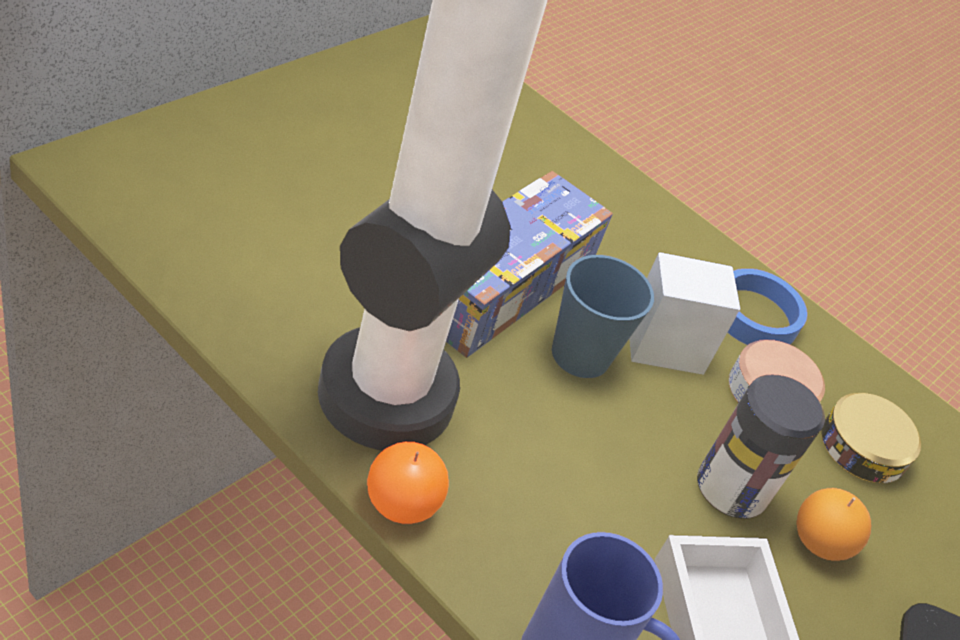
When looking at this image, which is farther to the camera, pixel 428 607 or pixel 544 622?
pixel 428 607

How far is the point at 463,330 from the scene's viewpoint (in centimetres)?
103.0

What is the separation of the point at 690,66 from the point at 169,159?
2.222 meters

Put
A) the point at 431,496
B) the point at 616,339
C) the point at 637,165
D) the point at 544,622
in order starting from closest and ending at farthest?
the point at 544,622 → the point at 431,496 → the point at 616,339 → the point at 637,165

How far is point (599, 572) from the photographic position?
0.835 m

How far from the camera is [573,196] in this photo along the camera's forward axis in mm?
1128

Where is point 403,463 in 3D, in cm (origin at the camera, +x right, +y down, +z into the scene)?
(-5.8, 11.0, 87.7)

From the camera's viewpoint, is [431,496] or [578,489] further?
[578,489]

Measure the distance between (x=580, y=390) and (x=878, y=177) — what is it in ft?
7.065

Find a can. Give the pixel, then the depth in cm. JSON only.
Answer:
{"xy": [760, 445], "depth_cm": 92.2}

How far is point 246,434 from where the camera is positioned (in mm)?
1797

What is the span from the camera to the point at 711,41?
3.232 meters

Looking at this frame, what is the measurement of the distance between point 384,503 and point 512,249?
289mm

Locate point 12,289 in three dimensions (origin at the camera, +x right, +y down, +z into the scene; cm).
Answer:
(-49.2, -3.2, 121.0)

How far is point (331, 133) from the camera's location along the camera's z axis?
48.29 inches

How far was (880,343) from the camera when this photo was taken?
2.491 m

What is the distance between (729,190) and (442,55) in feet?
7.004

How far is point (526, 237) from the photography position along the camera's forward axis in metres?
1.069
